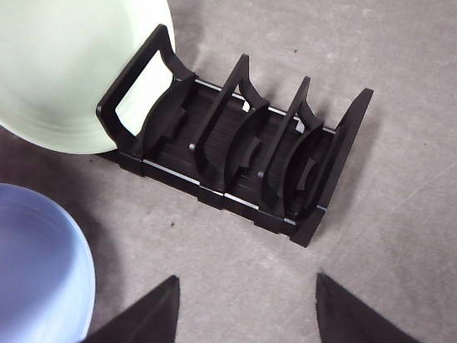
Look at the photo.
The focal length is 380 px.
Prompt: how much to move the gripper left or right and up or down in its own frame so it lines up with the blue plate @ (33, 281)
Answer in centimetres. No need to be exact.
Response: Left 17 cm, then down 10 cm

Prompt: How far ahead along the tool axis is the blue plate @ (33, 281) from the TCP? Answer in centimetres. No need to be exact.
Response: 16 cm

